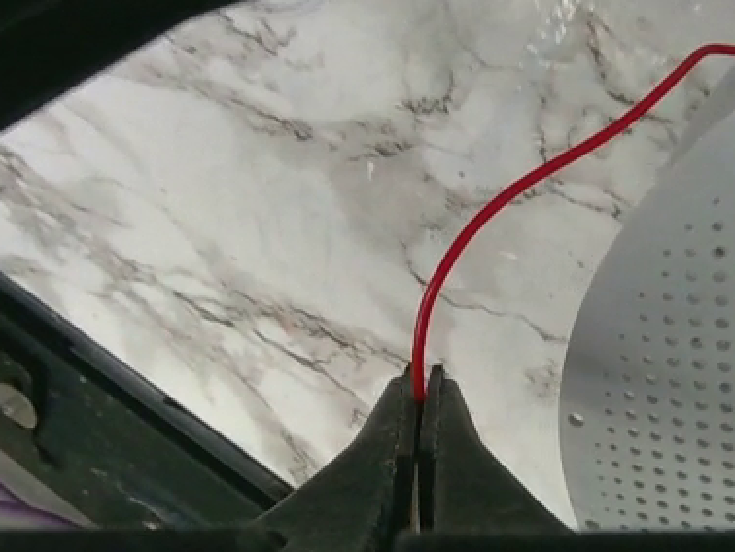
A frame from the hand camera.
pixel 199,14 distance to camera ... 9.9 cm
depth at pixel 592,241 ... 20.8 cm
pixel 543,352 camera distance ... 23.6 cm
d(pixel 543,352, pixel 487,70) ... 8.9 cm
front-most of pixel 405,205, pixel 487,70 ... Pixel 487,70
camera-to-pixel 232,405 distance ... 34.4 cm
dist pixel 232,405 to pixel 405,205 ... 15.0 cm
